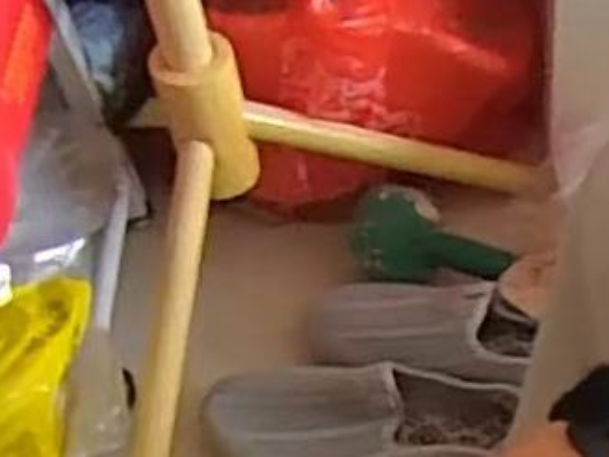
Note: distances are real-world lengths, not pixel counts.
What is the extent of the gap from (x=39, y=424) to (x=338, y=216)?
32.1cm

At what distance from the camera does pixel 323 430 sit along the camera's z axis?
83.2 cm

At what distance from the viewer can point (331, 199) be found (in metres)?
0.969

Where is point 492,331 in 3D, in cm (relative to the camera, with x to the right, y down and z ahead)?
(13.6, 7.4, 85.6)

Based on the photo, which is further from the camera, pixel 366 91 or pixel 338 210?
pixel 338 210

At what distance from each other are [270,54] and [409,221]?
6.79 inches

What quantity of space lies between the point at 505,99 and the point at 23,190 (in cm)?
36.5

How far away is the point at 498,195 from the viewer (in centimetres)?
95.5

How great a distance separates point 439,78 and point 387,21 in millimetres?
82

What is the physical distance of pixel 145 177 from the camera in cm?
98.8

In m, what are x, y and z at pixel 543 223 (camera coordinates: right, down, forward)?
(0.184, -0.004, 0.910)

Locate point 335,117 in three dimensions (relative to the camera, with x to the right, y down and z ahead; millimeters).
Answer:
(23, -82, 882)

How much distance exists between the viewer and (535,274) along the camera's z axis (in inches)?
34.46

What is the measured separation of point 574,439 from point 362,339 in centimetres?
59.1

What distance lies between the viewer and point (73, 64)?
0.872 m

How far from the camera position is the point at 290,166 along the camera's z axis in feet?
3.012

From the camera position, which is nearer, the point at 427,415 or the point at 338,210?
the point at 427,415

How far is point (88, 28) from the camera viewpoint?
884mm

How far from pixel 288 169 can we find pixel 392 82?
115 mm

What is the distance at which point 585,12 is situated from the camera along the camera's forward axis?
0.822 meters
